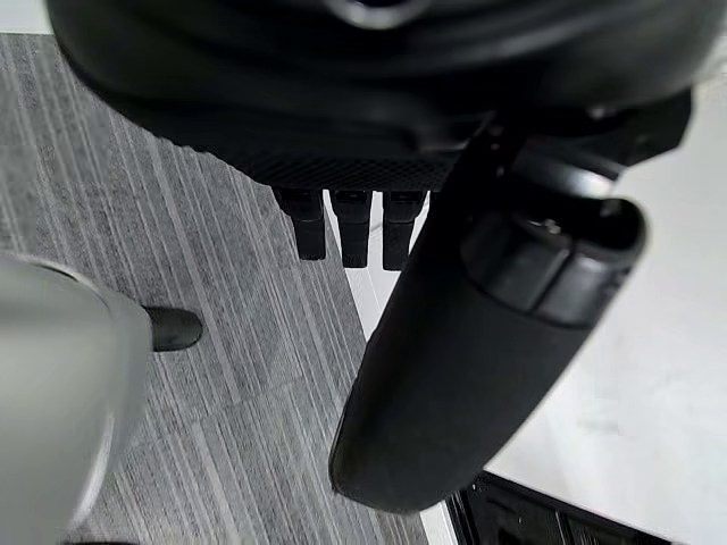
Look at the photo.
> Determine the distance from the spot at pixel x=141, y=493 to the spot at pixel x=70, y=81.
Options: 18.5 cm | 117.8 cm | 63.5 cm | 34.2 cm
63.5 cm
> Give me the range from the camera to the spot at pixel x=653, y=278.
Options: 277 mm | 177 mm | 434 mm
277 mm
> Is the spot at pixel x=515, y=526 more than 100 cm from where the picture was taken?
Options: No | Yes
No
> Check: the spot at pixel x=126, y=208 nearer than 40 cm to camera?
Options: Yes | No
No
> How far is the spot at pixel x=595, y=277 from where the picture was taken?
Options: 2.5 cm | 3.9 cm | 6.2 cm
3.9 cm
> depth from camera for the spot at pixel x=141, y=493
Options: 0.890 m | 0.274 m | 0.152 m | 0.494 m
0.494 m
